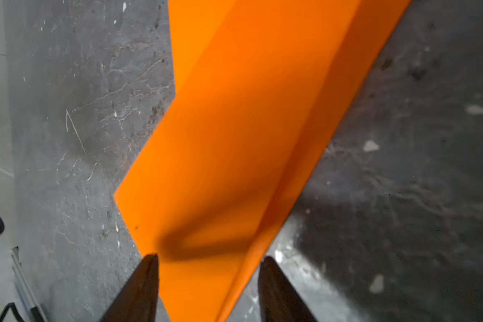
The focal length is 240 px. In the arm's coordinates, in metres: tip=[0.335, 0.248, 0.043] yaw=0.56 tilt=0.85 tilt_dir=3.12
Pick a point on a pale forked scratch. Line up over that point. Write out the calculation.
Pale forked scratch: at (66, 109)
Where the gripper would land: (218, 258)
Offset right in the picture ≈ -0.245 m
Offset up in the picture ≈ 0.064 m
Picture right, in the arm's axes = (cos(yaw), sin(yaw)) = (cos(0.56), sin(0.56)) = (0.847, 0.531)
Picture up, in the arm's axes = (-sin(yaw), cos(yaw)) = (-0.531, 0.847)
Move = offset right × picture right + offset up × picture up = -0.245 × (0.847, 0.531) + 0.064 × (-0.531, 0.847) = (-0.241, -0.076) m
Goal = tip + move = (0.335, 0.248) + (-0.241, -0.076) = (0.094, 0.172) m
Length of the move = √((-0.241)² + (-0.076)²) = 0.253 m
Lined up to begin with (within 0.02 m)? 0.253 ≥ 0.02, so no
